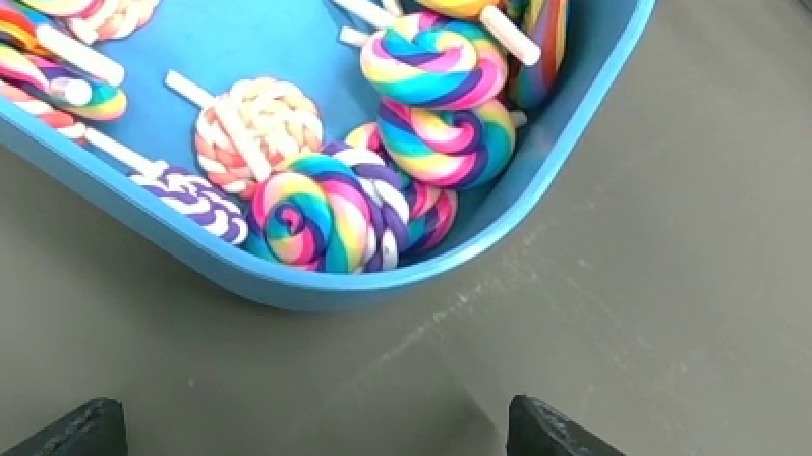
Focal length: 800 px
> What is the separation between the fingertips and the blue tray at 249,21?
That's about 103 mm.
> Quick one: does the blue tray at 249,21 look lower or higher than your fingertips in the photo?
In the photo, the blue tray at 249,21 appears higher than the fingertips.
